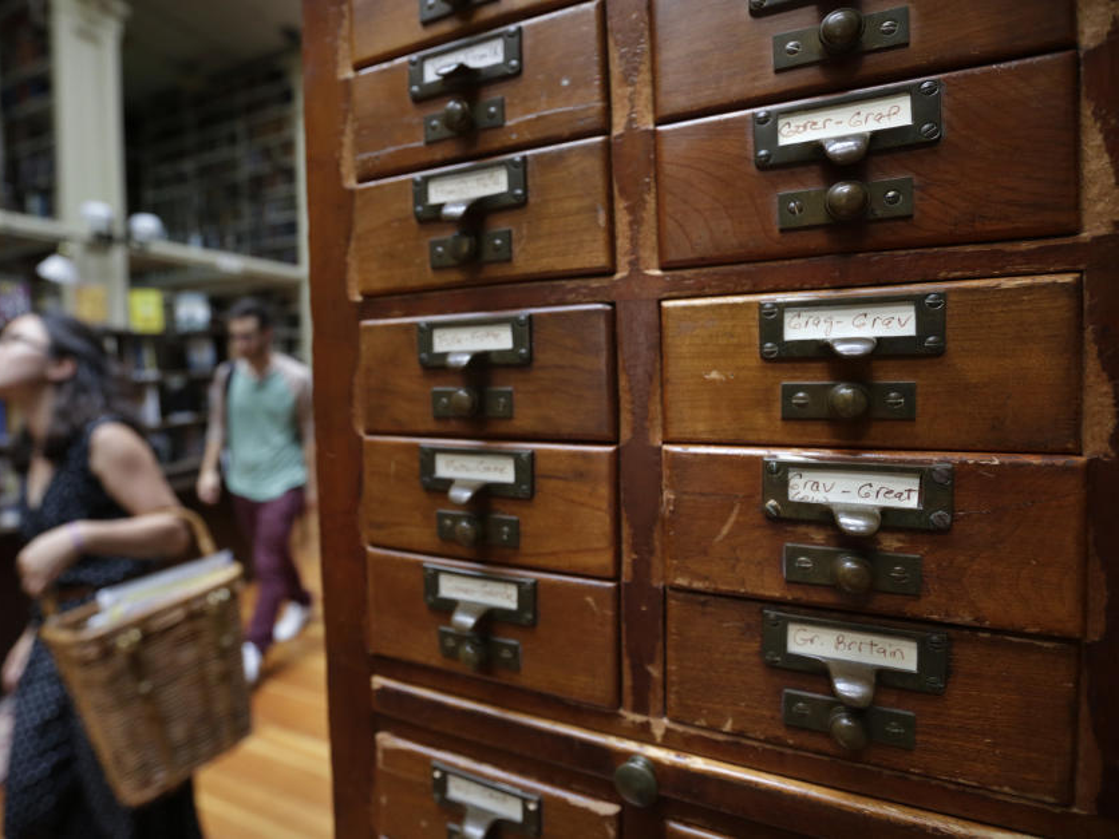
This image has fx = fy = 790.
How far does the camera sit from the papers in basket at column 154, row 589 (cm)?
116.3
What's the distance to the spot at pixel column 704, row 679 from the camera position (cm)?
63.2
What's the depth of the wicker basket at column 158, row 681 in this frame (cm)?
113.1
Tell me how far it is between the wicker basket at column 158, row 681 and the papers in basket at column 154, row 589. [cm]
13.1
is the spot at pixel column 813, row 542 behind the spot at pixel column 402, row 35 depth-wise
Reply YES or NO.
NO
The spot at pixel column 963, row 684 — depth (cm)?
55.0
